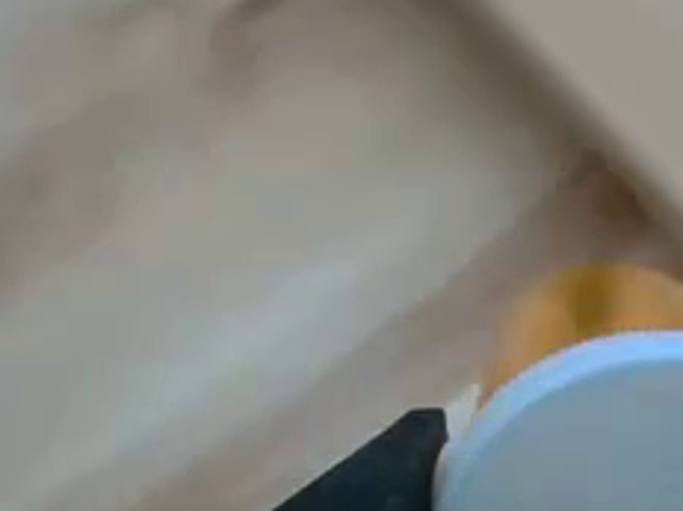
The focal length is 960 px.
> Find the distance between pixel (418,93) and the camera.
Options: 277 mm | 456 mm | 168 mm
277 mm
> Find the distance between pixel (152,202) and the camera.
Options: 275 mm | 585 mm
275 mm
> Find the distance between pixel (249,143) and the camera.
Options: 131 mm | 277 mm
277 mm
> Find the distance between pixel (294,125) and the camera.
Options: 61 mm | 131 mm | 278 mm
278 mm
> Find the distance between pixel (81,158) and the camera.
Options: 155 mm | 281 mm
281 mm
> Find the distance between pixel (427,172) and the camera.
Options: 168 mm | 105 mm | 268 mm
268 mm
